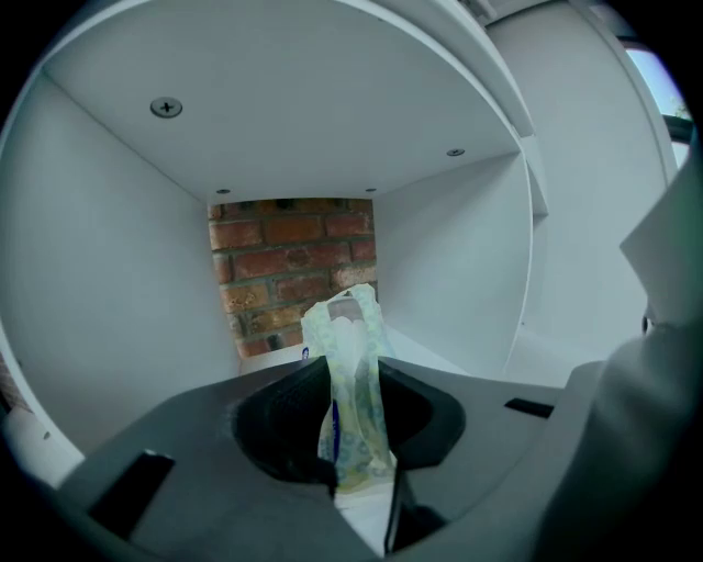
At what distance from the camera does the brick wall seen at (290, 257) appear (cm)? Return JSON.
=> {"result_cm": 31.7}
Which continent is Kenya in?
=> Kenya is in Africa.
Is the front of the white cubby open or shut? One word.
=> Open
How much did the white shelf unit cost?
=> Can't tell the shelf unit's price from a photo.
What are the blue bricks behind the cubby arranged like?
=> The bricks aren't blue, they're reddish-brown and tan, laid in rows.
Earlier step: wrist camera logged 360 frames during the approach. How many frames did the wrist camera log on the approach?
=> 360 frames
